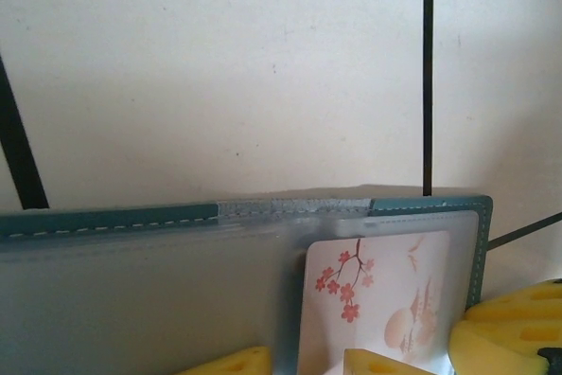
**If someone blew on the pale pink credit card at pixel (373, 298) from the side facing the middle of the photo, which way would it drift in the image, right or left?
A. left
B. right**
B.

**Would shoving the card holder at pixel (120, 298) leftward bring it closer to the middle of the picture?
A. yes
B. no**
B.

**To spot the pale pink credit card at pixel (373, 298) near the end of an edge-to-edge sweep of the photo, should the sweep begin at the left or right edge?
A. right
B. left**
B.

